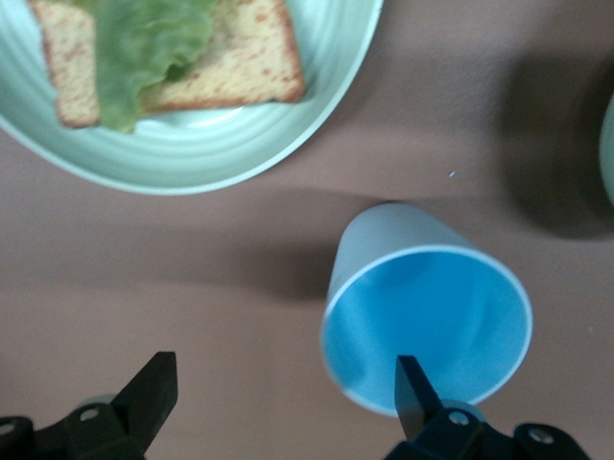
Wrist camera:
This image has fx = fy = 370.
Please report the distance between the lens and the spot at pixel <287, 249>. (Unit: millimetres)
Approx. 216 millimetres.

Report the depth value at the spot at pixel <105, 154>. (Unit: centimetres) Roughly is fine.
Approx. 18 centimetres.

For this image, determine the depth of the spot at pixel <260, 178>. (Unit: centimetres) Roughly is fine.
Approx. 20 centimetres.

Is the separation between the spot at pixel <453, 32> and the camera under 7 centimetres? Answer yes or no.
No.

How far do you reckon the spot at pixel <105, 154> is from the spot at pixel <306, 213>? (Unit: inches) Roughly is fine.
Approx. 4 inches.

